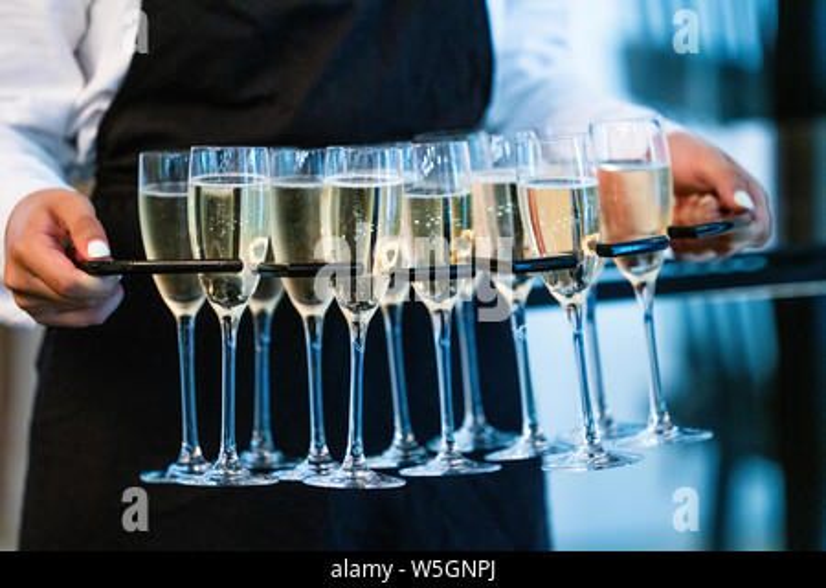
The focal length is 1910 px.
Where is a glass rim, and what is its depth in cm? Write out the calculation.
Pixel: (626, 122)
Edge pixels: (588, 125), (659, 120)
Size in pixels = sqrt((659 - 588)^2 + (125 - 120)^2) = 71 px
Actual size: about 5.1 cm
Depth = focal length * actual size / size in pixels = 1910 * 5.1 / 71 = 137.2 cm
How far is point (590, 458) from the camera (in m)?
1.24
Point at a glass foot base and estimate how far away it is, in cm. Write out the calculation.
Pixel: (232, 476)
Edge pixels: (182, 482), (278, 476)
Size in pixels = sqrt((278 - 182)^2 + (482 - 476)^2) = 96 px
Actual size: about 6.1 cm
Depth = focal length * actual size / size in pixels = 1910 * 6.1 / 96 = 121.4 cm
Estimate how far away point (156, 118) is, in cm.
151.7
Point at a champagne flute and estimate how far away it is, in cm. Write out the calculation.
Pixel: (364, 291)
Edge pixels: (353, 486), (368, 147)
Size in pixels = sqrt((368 - 353)^2 + (486 - 147)^2) = 339 px
Actual size: about 21.5 cm
Depth = focal length * actual size / size in pixels = 1910 * 21.5 / 339 = 121.1 cm
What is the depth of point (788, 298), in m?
1.44
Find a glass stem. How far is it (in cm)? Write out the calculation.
Pixel: (357, 394)
Edge pixels: (353, 467), (358, 316)
Size in pixels = sqrt((358 - 353)^2 + (467 - 316)^2) = 151 px
Actual size: about 9.6 cm
Depth = focal length * actual size / size in pixels = 1910 * 9.6 / 151 = 121.4 cm
